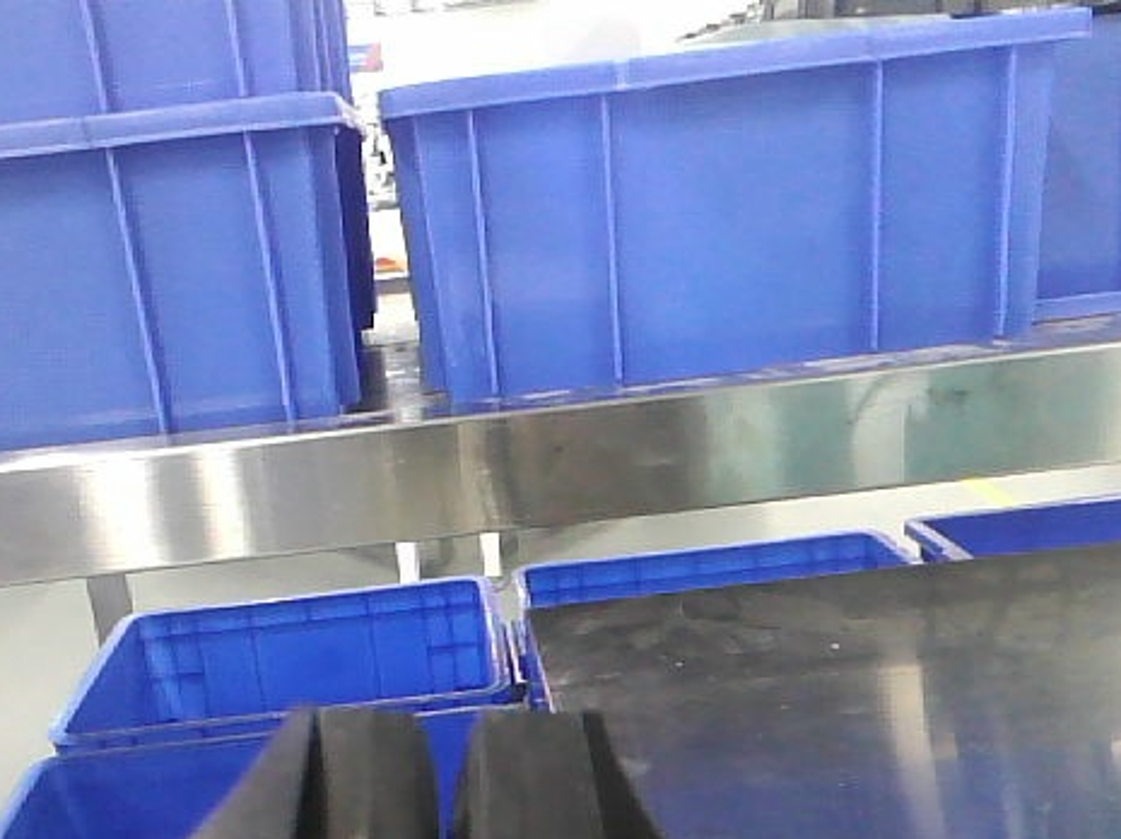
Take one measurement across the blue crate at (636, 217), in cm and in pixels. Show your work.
Real size ~ 32.3 cm
Edge pixels: (411, 246), (1042, 165)
Apparent size = sqrt((1042 - 411)**2 + (246 - 165)**2) = 636 px
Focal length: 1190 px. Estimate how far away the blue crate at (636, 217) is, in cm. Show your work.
Distance = focal length * real size / apparent size = 1190 * 32.3 / 636 = 60.4 cm
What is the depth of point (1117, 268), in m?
0.730
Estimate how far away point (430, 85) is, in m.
0.587
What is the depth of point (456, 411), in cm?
58.7
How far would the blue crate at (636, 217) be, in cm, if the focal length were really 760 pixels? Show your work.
Distance = focal length * real size / apparent size = 760 * 32.3 / 636 = 38.6 cm
